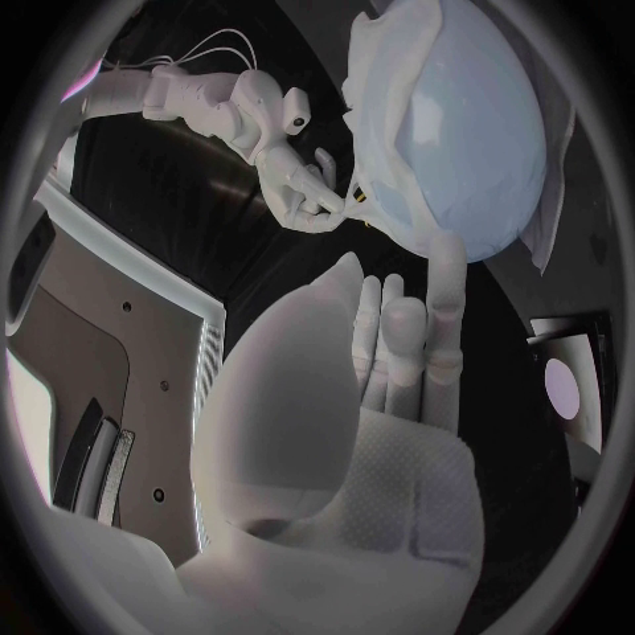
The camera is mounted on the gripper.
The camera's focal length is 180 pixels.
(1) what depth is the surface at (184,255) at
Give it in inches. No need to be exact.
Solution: 49
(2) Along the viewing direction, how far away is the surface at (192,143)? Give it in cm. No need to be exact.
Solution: 71
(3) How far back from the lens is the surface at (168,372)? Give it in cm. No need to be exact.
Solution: 103
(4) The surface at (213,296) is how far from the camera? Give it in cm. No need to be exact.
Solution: 164
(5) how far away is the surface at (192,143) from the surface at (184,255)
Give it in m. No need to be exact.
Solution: 0.78
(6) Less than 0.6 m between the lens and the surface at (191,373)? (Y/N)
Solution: N
